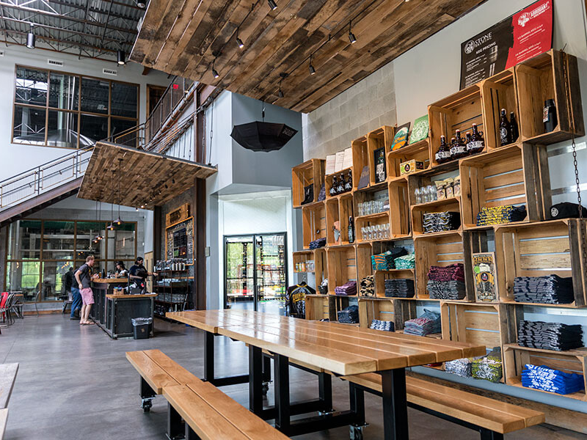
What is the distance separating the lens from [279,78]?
573cm

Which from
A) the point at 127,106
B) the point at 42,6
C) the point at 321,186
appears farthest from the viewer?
the point at 127,106

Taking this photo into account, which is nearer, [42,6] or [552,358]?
[552,358]

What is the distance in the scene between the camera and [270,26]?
4.57 m

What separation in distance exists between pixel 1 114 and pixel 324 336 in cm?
1670

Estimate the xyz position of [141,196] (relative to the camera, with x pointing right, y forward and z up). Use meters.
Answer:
(-4.46, 12.49, 0.68)

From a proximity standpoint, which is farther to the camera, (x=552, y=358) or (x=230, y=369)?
(x=230, y=369)

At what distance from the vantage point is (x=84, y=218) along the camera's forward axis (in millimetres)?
16364

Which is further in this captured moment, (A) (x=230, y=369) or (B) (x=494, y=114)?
(A) (x=230, y=369)

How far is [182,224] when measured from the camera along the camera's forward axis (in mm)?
11336

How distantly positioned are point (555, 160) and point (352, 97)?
9.81 feet

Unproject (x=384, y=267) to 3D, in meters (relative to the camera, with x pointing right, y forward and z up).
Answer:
(1.03, 4.79, -0.53)

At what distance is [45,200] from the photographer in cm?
1305

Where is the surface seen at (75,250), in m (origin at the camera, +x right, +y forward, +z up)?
(-8.31, 16.21, -1.16)

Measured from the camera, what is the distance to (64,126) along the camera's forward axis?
1590 centimetres

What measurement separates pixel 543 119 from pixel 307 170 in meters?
3.72

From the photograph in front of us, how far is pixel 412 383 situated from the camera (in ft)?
8.98

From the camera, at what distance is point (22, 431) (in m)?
3.20

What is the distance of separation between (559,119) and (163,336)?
23.9 feet

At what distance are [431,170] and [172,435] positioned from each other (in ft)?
10.7

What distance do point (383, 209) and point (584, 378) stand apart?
2.52 metres

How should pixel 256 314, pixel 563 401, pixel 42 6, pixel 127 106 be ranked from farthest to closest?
pixel 127 106 → pixel 42 6 → pixel 256 314 → pixel 563 401

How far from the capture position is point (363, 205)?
5.13 meters
